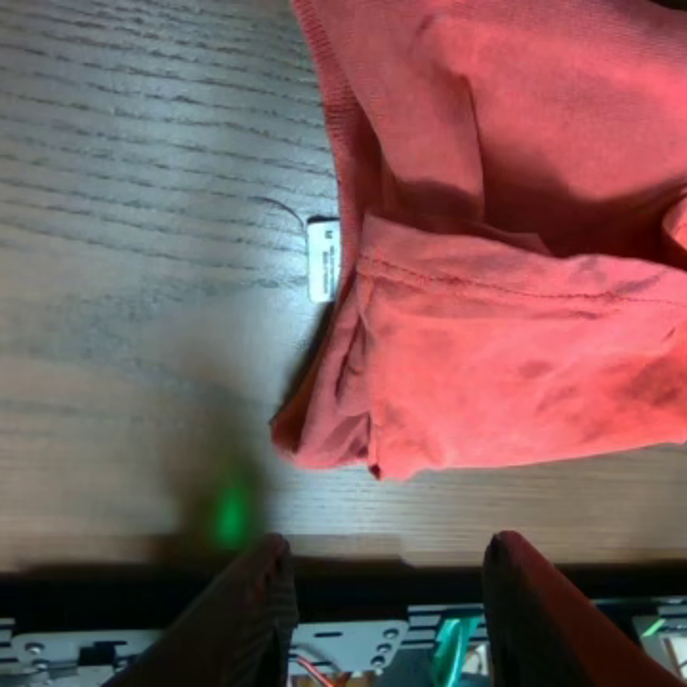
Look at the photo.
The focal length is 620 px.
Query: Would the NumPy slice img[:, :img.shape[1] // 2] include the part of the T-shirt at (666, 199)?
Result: No
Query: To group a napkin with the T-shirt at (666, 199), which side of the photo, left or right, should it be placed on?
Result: Right
